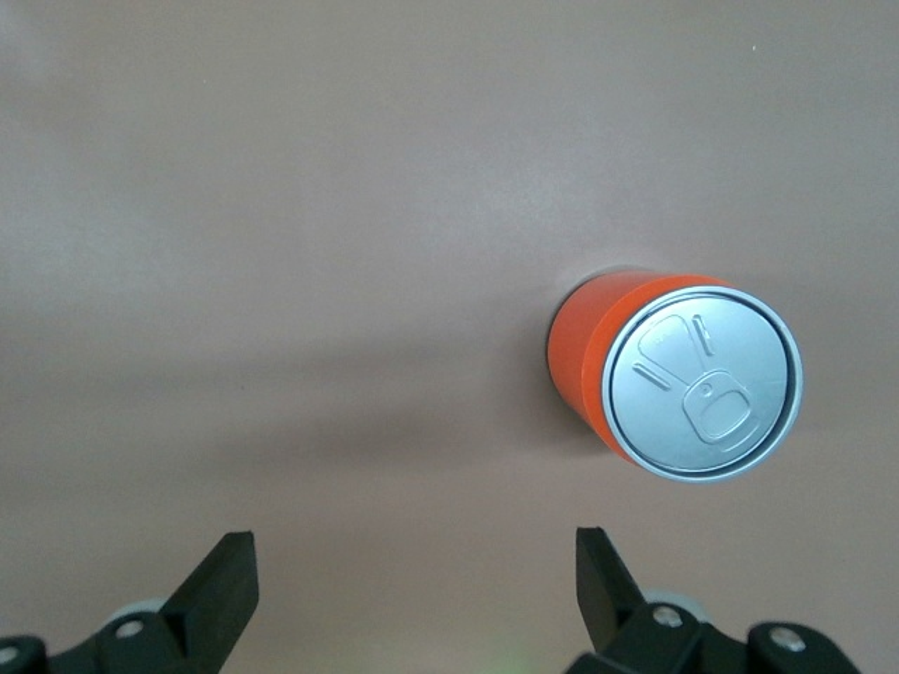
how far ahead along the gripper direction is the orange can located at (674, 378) 27.3 centimetres
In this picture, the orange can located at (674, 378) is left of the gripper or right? right
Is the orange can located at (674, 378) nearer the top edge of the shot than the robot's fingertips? yes
